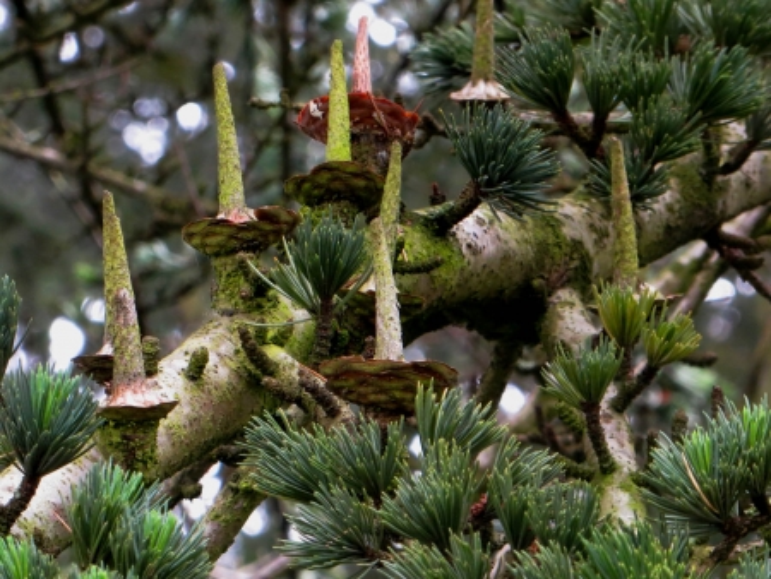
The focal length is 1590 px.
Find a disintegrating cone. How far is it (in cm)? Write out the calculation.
Position in the image: (232, 197)
Edge pixels: (218, 64), (242, 250)
Apparent size = sqrt((242 - 218)^2 + (250 - 64)^2) = 188 px
True size ≈ 7.0 cm
Depth = focal length * true size / apparent size = 1590 * 7.0 / 188 = 59.2 cm
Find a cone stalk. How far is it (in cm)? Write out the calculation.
Position in the image: (227, 149)
Edge pixels: (220, 62), (232, 214)
Apparent size = sqrt((232 - 220)^2 + (214 - 62)^2) = 152 px
True size ≈ 5.7 cm
Depth = focal length * true size / apparent size = 1590 * 5.7 / 152 = 59.6 cm
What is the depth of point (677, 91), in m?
0.686
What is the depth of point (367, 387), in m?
0.504
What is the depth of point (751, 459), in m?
0.478
